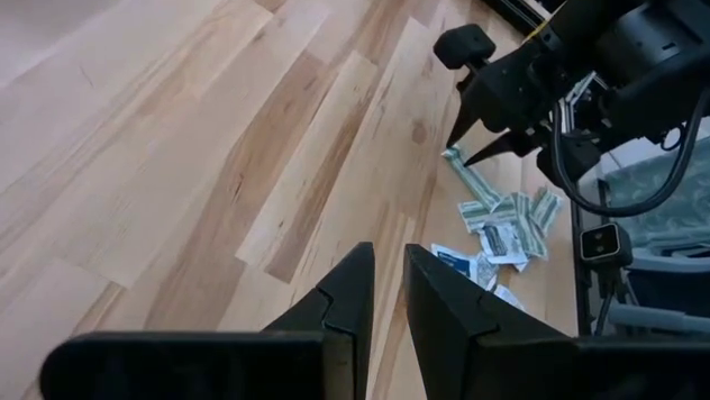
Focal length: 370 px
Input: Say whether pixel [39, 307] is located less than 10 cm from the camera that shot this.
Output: nope
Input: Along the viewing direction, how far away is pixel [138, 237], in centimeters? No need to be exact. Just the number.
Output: 23
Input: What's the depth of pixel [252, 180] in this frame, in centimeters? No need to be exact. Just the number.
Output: 29
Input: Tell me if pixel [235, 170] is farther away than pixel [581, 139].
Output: nope
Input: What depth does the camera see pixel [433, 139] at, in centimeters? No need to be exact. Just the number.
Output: 41
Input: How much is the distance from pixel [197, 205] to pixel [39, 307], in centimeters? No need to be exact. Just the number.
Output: 10
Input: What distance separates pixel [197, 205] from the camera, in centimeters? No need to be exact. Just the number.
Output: 26
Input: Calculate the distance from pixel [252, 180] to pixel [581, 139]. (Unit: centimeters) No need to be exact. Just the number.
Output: 30
